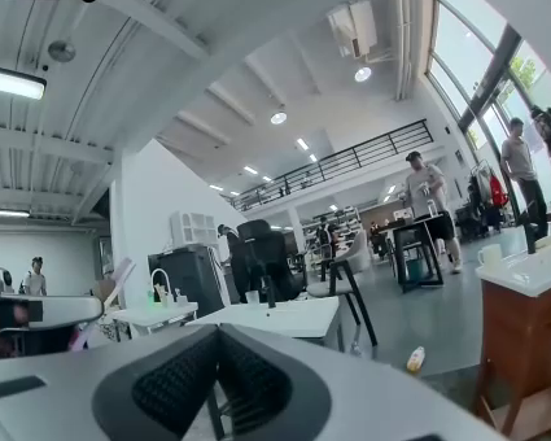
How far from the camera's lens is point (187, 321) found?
4.211 feet

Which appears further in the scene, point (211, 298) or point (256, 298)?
point (211, 298)

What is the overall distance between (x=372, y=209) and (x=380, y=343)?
598.0 cm

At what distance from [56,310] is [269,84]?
688.3cm

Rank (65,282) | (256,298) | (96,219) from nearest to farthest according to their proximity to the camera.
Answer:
1. (256,298)
2. (65,282)
3. (96,219)

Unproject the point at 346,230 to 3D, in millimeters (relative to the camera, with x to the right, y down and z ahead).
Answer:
(2238, 290, 6225)

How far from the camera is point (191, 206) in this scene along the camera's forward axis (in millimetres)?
3771

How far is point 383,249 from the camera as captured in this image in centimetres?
593.2

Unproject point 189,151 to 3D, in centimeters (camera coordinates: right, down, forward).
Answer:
(-334.1, -287.6, 717.0)

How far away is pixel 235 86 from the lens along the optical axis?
5412 millimetres

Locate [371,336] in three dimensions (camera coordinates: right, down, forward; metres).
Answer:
(0.693, 0.772, 1.223)

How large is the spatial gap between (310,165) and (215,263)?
553.0 centimetres

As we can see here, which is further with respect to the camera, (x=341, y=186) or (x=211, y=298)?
(x=341, y=186)

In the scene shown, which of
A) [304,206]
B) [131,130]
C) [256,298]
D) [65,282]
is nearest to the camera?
[256,298]

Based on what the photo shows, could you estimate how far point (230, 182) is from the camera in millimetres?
7977

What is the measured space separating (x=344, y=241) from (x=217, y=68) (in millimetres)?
5827

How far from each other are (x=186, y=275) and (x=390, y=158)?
6.294 meters

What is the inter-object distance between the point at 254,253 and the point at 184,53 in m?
1.880

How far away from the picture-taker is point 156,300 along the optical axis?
1559 millimetres

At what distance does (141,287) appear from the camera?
5.174ft

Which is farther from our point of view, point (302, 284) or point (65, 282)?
point (65, 282)

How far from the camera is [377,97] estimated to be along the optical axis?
592.7 cm

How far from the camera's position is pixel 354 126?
6287 millimetres
